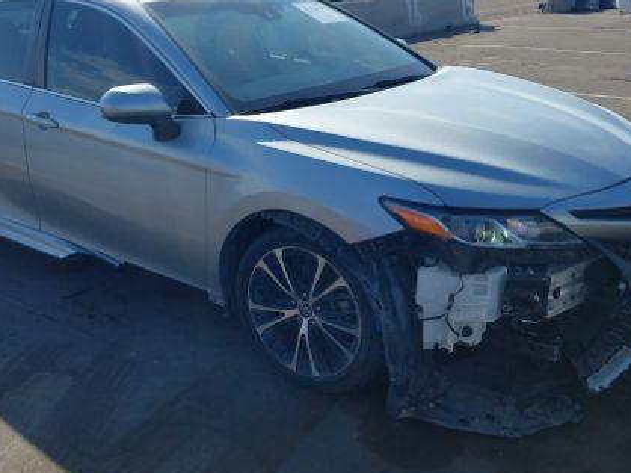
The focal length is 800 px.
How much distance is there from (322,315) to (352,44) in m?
1.75

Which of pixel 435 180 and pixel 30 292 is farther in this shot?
pixel 30 292

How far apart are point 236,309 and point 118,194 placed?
86 cm

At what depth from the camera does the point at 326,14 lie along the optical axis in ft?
15.5

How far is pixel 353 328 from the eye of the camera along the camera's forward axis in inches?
132

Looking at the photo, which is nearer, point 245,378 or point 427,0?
point 245,378

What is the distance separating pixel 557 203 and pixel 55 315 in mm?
2747

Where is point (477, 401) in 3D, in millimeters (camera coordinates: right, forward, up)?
(640, 3255, -651)

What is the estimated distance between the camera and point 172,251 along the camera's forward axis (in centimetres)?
391

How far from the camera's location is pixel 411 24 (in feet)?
58.3

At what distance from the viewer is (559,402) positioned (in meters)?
3.30

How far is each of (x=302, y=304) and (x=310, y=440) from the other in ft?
1.90

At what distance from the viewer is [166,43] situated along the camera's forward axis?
380cm

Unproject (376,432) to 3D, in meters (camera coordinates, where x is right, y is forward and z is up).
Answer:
(0.24, 3.30, -0.79)

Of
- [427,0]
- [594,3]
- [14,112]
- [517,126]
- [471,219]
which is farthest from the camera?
[594,3]

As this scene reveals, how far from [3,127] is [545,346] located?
3.16 meters

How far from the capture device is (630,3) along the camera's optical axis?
61.3ft

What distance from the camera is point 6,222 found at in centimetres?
480

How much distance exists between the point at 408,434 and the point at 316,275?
2.42 feet

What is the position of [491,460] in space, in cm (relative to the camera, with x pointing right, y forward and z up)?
(67, 315, -85)

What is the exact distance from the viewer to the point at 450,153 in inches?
126

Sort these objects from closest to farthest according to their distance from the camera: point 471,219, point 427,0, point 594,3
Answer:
point 471,219
point 427,0
point 594,3
